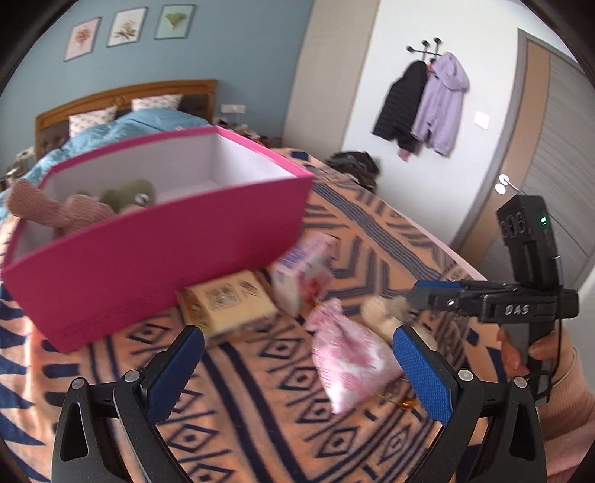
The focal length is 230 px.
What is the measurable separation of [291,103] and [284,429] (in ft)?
8.648

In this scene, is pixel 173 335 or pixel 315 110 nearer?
pixel 173 335

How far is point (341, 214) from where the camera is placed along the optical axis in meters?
0.391

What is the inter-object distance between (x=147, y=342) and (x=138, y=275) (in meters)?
0.061

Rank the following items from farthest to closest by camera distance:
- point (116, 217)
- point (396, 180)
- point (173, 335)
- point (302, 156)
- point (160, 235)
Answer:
point (396, 180), point (302, 156), point (173, 335), point (160, 235), point (116, 217)

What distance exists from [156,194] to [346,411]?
404 mm

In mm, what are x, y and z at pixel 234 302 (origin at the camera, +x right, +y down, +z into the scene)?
(-54, 34, 185)

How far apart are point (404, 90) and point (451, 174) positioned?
0.646m

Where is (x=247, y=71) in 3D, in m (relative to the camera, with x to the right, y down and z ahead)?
(-0.497, -1.832, 1.583)

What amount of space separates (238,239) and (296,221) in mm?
71

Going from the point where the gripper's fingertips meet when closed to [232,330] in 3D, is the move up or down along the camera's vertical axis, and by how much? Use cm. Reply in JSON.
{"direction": "down", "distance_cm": 2.2}

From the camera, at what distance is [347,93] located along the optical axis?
1497 mm

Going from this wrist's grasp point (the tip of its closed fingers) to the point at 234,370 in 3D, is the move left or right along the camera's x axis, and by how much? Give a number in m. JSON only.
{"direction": "left", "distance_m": 0.051}

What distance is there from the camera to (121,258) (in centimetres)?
12.6

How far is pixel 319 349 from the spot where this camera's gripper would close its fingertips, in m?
0.058

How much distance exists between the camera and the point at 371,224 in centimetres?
39.1

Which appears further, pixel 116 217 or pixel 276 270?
pixel 276 270

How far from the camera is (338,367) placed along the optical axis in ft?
0.521

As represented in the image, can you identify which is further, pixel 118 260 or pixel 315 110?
pixel 315 110

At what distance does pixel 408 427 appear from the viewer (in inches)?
5.63

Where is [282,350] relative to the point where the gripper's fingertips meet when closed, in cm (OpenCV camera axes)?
(-1.4, 4.2, 5.8)

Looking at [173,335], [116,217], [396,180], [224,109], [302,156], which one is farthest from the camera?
[224,109]

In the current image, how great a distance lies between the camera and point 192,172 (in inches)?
13.78

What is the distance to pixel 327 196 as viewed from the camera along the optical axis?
43.7 centimetres

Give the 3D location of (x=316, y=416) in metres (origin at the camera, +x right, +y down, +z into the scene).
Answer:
(0.013, 0.119, 0.148)

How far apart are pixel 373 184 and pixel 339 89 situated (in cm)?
92.3

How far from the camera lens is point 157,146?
0.273 meters
